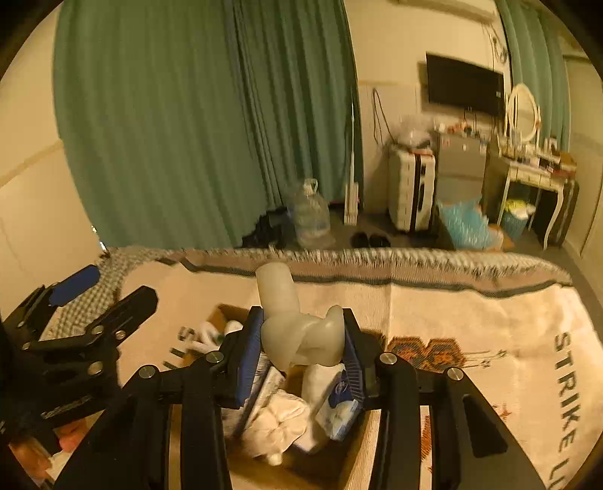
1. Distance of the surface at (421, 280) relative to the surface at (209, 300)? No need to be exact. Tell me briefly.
Somewhere around 420mm.
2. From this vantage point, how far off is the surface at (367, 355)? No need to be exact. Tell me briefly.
Close to 80mm.
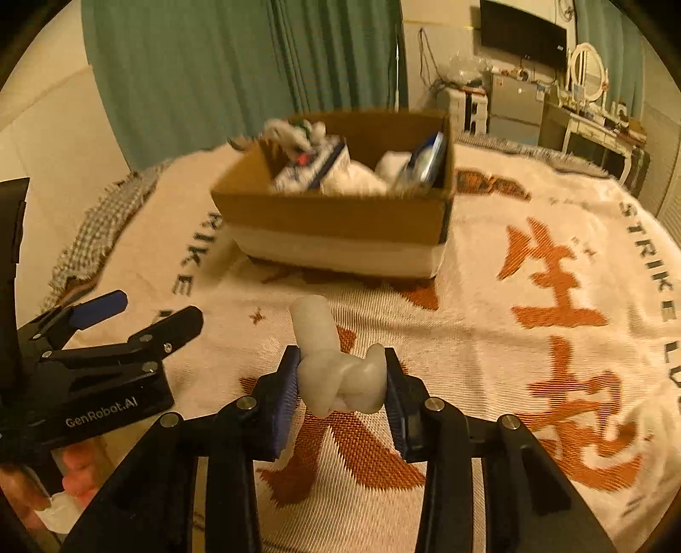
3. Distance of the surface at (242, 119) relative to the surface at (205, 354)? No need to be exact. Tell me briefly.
Somewhere around 1491mm.
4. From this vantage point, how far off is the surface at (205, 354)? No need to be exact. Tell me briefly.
Close to 238mm.
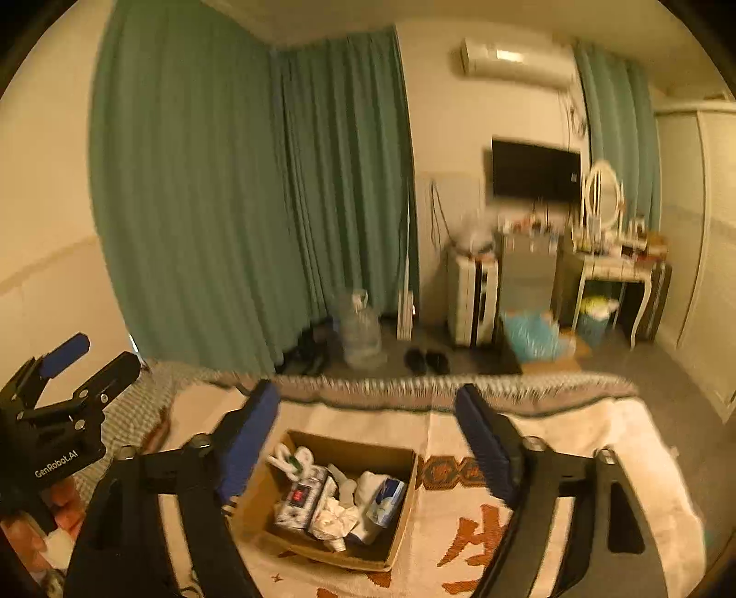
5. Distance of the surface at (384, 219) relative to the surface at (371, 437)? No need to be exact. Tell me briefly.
Somewhere around 1811mm.
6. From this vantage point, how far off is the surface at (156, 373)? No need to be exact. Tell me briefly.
Close to 727mm.
